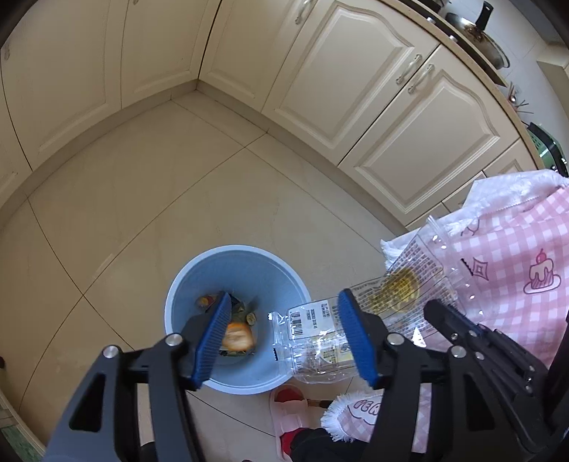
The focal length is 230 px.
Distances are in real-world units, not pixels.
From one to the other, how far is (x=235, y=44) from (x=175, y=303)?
3.213ft

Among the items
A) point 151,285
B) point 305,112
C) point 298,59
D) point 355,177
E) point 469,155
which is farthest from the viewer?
point 355,177

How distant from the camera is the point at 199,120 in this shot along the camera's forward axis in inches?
33.91

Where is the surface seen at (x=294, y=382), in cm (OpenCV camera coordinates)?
(2.9, 41.3, 52.4)

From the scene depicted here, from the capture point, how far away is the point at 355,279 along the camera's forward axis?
784 mm

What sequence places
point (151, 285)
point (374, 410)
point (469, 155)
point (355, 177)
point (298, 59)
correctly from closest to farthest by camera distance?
point (374, 410) < point (151, 285) < point (469, 155) < point (298, 59) < point (355, 177)

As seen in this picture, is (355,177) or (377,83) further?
(355,177)

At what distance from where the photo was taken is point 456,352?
59mm

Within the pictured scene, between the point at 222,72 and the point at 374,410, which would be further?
the point at 222,72

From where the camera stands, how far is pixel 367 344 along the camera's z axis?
0.075 metres

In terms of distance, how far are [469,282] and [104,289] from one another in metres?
0.736

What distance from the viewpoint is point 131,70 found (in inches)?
20.72

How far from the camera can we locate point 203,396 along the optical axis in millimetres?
425

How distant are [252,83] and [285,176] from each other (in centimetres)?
44.3

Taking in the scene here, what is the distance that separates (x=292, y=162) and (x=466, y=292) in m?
0.845

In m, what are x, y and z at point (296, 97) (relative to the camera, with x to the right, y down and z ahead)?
(0.048, -0.523, 0.785)

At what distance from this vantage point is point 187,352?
6.8 centimetres

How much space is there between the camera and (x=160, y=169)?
676 millimetres

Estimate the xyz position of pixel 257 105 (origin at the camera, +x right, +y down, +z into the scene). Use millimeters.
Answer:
(-119, -552, 886)

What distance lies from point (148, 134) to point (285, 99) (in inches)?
22.26

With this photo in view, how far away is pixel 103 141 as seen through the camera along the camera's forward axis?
24.52 inches

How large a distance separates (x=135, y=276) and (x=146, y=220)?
173mm

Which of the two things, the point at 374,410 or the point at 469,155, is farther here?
the point at 469,155
